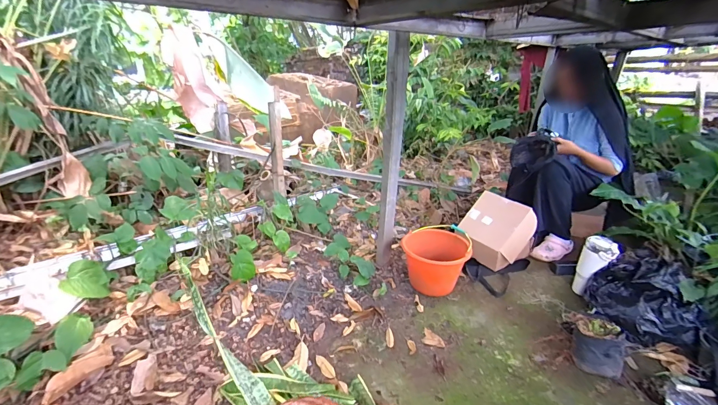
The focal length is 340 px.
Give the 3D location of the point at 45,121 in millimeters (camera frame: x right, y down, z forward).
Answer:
(-1119, -289, 1219)

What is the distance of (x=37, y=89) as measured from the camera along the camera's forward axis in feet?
3.904

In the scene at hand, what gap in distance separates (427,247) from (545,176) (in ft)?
1.962

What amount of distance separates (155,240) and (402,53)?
1176 millimetres

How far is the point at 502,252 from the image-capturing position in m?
1.518

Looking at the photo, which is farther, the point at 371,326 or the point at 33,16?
the point at 33,16

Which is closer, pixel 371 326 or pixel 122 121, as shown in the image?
pixel 371 326

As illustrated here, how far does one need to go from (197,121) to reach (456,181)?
1.558 meters

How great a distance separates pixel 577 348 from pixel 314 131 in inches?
90.04

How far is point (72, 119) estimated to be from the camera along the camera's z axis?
1.431 meters

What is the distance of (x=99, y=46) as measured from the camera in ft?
4.535

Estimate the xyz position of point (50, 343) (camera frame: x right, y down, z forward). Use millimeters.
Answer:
(-888, 403, 980)

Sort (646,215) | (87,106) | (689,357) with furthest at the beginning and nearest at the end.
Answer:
(87,106) → (646,215) → (689,357)

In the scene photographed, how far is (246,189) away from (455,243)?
1.166 metres

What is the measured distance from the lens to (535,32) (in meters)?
1.107

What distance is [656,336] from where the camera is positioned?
3.451 feet

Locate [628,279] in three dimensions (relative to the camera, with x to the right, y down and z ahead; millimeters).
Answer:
(905, 259, 1145)

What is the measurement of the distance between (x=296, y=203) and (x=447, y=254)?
75.9 cm

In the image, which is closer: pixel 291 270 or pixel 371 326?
pixel 371 326

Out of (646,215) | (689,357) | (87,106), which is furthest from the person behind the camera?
(87,106)

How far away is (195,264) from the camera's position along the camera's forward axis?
1.325m

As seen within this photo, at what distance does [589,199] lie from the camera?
1.541m

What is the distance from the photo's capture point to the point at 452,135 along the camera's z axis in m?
2.105
